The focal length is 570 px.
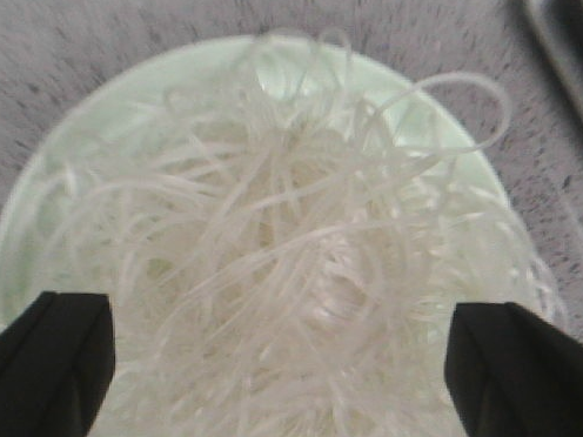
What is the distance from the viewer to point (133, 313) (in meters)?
0.190

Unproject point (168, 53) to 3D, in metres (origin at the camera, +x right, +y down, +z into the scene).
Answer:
(-0.042, -0.056, 0.195)

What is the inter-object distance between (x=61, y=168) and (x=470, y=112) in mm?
156

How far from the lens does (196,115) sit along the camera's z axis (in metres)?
0.208

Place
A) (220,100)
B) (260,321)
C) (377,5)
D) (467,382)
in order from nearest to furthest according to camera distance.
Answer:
(467,382) < (260,321) < (220,100) < (377,5)

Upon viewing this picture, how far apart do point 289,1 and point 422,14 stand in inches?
2.15

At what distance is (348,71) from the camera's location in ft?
0.685

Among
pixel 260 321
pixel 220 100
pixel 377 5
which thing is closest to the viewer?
pixel 260 321

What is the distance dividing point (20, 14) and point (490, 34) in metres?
0.183

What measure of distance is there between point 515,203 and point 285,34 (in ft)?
0.369

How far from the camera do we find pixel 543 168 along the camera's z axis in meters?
0.234

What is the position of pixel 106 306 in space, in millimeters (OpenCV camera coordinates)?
(-33, 16, 104)

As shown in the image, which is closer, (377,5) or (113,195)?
(113,195)

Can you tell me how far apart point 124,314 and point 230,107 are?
82 mm

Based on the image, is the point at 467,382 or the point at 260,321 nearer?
the point at 467,382

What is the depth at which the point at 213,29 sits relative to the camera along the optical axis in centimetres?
21.7

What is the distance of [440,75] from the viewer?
0.228 meters

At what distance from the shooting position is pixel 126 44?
213mm

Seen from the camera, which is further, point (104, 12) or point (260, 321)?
point (104, 12)

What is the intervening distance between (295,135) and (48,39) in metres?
0.097

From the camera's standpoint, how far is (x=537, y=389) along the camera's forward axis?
0.083 metres

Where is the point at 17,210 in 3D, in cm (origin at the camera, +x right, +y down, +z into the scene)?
(-8.6, -0.2, 18.2)

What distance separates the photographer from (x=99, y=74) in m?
0.210
